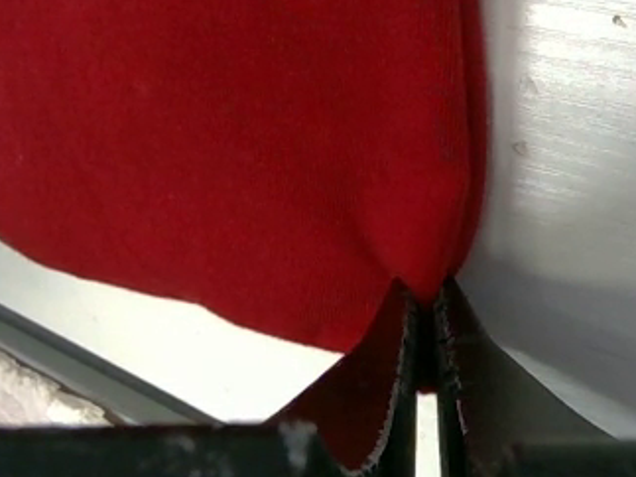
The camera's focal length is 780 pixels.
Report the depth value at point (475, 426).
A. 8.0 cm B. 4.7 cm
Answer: A
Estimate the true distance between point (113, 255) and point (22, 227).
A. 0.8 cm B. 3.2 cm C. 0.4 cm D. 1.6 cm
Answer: B
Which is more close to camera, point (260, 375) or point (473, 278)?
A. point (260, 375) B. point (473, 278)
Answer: B
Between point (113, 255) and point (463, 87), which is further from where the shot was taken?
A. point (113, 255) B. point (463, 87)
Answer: A
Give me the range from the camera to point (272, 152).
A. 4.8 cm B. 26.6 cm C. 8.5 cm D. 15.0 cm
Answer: D
